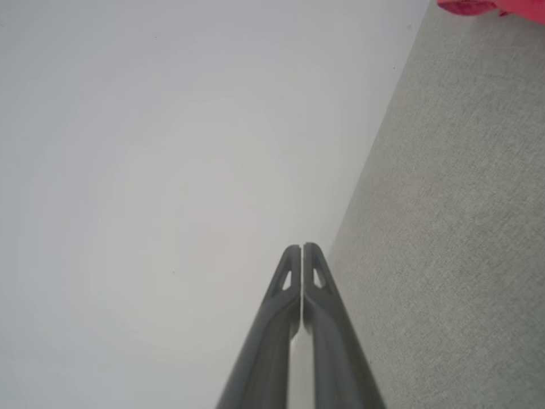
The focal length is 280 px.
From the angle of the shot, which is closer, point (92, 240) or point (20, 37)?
point (20, 37)

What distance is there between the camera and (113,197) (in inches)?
21.84

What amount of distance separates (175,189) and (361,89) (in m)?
0.405

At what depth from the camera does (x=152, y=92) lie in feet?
1.564

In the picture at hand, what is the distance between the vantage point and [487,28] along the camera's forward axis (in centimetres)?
19.1

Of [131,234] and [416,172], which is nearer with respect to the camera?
[416,172]

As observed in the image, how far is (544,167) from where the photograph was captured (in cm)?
13.2

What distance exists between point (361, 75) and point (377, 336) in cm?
45.4

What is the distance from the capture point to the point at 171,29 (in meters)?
0.442

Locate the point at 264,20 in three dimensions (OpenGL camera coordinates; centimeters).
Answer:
(-1.3, 31.2, -47.2)

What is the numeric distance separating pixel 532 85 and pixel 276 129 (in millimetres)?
410

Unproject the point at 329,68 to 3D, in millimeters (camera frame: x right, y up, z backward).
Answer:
(106, 251, -508)

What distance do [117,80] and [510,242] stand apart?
544mm

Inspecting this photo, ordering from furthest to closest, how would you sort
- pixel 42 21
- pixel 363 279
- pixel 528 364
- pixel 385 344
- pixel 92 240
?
pixel 92 240 → pixel 42 21 → pixel 363 279 → pixel 385 344 → pixel 528 364

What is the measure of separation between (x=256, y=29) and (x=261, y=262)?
0.458 metres

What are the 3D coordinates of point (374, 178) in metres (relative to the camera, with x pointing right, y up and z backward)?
(0.132, 0.033, -0.350)

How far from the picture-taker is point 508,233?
0.476ft

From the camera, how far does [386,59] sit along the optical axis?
19.78 inches

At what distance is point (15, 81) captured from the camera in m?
0.449

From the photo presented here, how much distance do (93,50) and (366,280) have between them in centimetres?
51.4

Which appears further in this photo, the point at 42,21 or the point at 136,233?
the point at 136,233

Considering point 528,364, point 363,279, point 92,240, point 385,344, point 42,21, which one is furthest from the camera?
point 92,240

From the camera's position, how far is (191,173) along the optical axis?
541 millimetres
